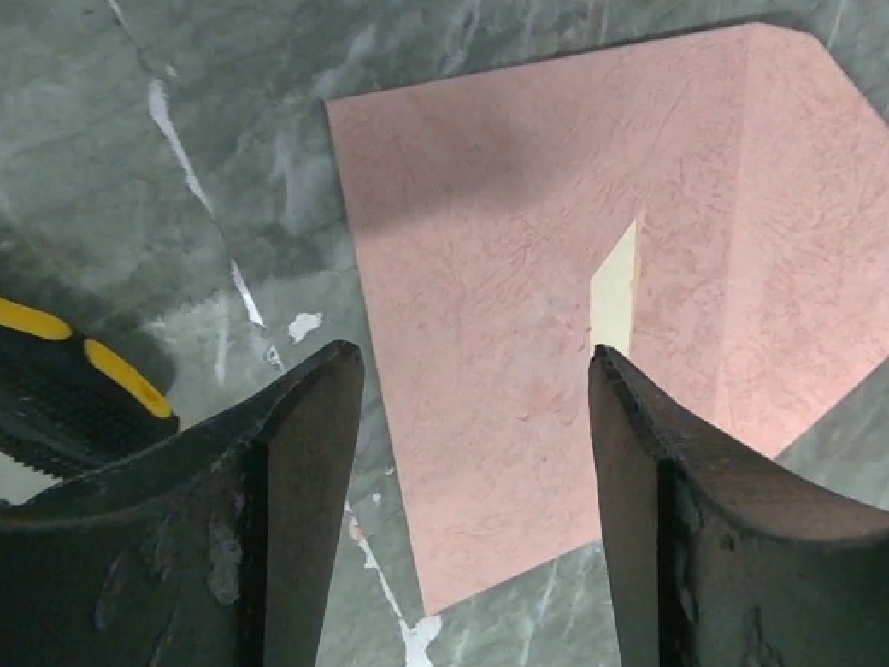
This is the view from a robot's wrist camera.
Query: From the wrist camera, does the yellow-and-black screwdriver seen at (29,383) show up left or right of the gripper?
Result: Left
